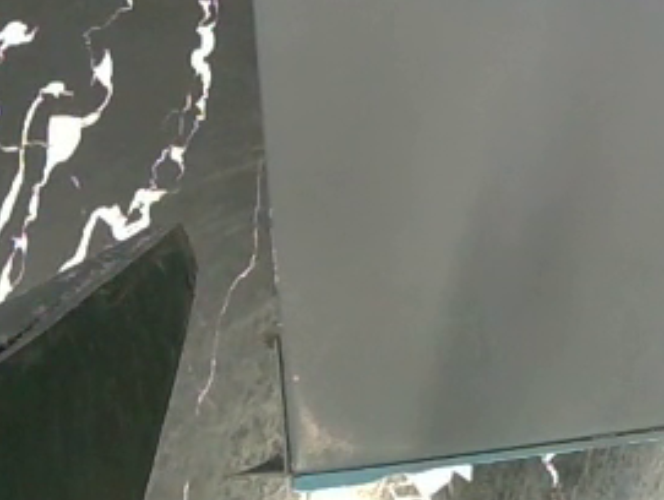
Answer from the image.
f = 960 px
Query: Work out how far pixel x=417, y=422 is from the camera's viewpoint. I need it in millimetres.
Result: Roughly 291 millimetres.
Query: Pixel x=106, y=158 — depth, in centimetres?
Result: Pixel x=106, y=158 sits about 37.2 centimetres away.
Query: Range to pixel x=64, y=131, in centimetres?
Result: Roughly 37.7 centimetres.
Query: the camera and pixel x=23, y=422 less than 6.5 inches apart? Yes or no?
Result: Yes.
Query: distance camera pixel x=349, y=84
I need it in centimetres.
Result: 31.0 centimetres.
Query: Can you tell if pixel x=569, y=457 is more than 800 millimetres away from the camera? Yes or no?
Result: No.
